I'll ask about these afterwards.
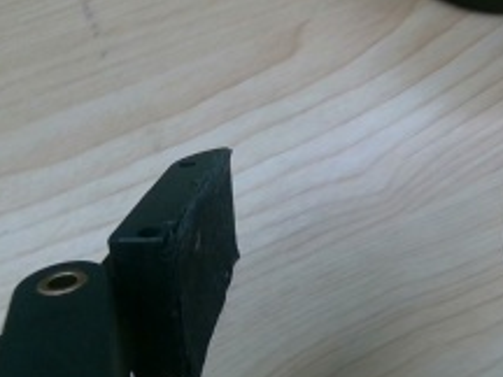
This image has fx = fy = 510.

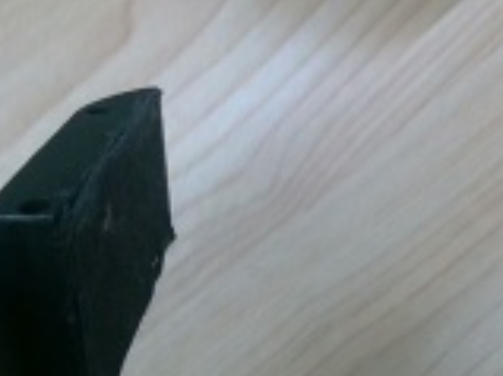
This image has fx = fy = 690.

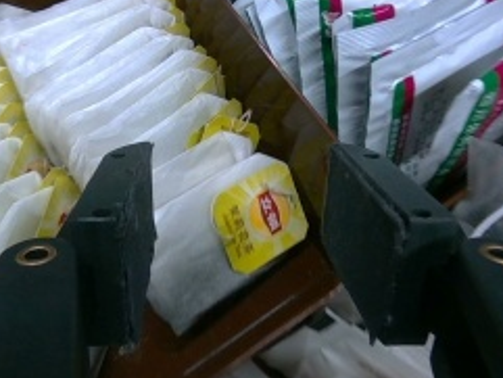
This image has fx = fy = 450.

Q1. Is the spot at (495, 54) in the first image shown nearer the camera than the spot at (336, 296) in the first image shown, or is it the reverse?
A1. The spot at (336, 296) in the first image shown

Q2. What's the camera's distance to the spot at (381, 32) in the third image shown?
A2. Approximately 13.1 cm

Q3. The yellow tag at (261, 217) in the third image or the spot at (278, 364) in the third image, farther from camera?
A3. The yellow tag at (261, 217) in the third image

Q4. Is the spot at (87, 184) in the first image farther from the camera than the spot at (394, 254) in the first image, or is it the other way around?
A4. The spot at (87, 184) in the first image

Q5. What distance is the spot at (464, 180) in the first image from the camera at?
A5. Approximately 15.1 cm

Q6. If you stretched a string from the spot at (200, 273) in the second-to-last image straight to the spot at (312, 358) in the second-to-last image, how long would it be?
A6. Approximately 3.4 cm

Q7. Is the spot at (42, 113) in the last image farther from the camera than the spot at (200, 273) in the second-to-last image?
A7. No

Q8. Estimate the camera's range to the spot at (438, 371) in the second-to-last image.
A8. Approximately 15.7 cm

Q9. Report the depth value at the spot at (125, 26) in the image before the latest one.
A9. Approximately 20.2 cm

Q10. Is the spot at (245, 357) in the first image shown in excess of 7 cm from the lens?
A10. Yes

